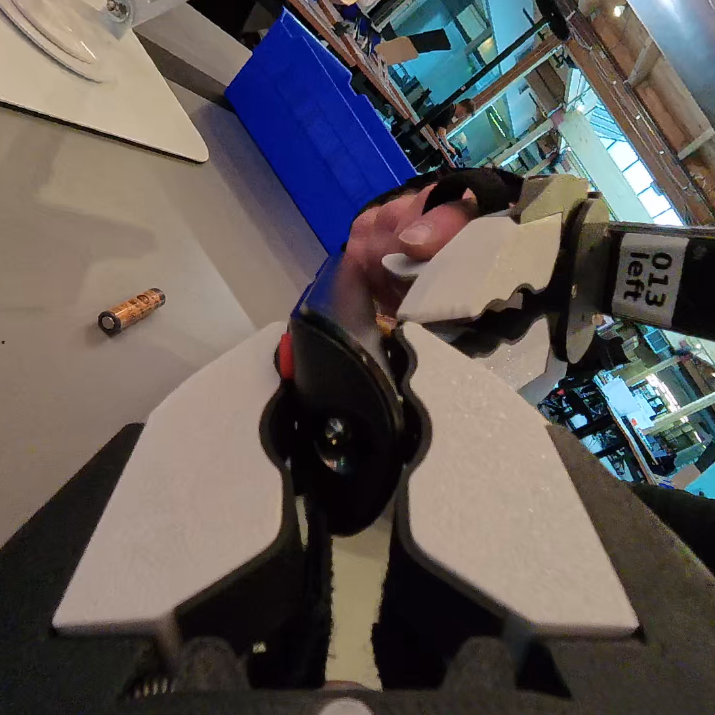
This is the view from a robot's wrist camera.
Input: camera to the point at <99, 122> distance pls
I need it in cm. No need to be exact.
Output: I'd say 32 cm.
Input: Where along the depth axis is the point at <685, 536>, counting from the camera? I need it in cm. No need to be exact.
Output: The point at <685, 536> sits about 42 cm away.
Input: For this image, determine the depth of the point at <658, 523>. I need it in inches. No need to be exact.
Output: Somewhere near 3 in.
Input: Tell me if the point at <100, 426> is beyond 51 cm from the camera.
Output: nope
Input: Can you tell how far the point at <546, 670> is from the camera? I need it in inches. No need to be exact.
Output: The point at <546, 670> sits about 2 in away.
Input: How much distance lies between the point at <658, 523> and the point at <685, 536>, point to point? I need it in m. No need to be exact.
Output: 0.43 m or so.
